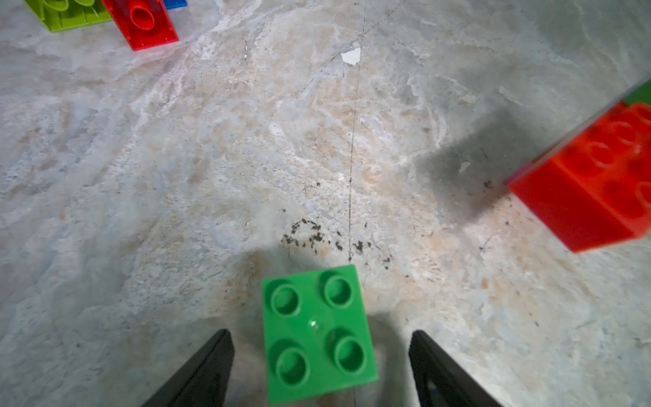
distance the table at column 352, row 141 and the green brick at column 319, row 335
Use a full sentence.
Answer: The real-world distance between the table at column 352, row 141 and the green brick at column 319, row 335 is approximately 11.0 cm.
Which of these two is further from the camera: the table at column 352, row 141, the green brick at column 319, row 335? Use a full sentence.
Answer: When the table at column 352, row 141 and the green brick at column 319, row 335 are compared by camera distance, the farther is the table.
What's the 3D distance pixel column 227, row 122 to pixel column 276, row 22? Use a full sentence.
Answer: The 3D distance between pixel column 227, row 122 and pixel column 276, row 22 comes to 10.3 cm.
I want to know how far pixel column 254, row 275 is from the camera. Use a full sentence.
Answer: The distance from the camera to pixel column 254, row 275 is 11.1 cm.
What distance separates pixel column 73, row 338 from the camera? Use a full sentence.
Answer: Seen from the camera, pixel column 73, row 338 lies at a depth of 9.7 cm.
